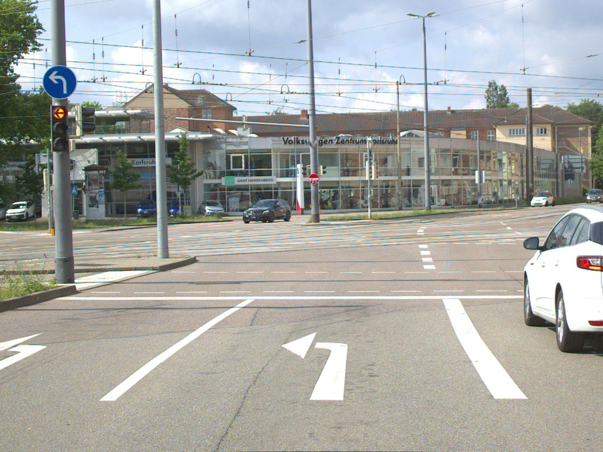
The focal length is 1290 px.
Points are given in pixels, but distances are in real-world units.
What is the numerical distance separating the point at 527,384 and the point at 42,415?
3966 millimetres

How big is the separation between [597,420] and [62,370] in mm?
4919

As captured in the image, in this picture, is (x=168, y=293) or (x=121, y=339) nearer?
(x=121, y=339)

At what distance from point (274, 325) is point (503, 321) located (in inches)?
112

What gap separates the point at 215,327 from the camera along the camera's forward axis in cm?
1518

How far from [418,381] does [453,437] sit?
2586 mm

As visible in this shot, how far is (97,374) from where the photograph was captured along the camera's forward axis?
11.2m

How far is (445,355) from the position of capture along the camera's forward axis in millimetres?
12482

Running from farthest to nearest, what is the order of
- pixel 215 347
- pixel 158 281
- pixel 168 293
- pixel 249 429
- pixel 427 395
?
pixel 158 281 → pixel 168 293 → pixel 215 347 → pixel 427 395 → pixel 249 429

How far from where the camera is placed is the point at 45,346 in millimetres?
13130

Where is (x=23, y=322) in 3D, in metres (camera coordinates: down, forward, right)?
(1.15, 15.50, -3.33)

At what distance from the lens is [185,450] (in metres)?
7.78

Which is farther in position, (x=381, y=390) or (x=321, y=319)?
(x=321, y=319)

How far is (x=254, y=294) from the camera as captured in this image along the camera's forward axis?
20491 mm

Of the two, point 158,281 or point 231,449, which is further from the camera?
point 158,281

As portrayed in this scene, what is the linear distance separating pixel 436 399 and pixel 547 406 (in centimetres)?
86

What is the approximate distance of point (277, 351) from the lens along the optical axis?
12.8 m

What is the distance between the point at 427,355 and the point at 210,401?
11.0 feet

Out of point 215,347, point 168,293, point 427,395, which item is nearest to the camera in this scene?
point 427,395

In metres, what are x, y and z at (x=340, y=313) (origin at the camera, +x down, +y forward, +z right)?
(1.15, 17.16, 0.52)

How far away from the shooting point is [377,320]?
15.9 m

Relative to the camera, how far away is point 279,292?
2073 centimetres

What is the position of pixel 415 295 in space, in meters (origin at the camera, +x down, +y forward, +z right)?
(1.09, 20.17, 1.78)
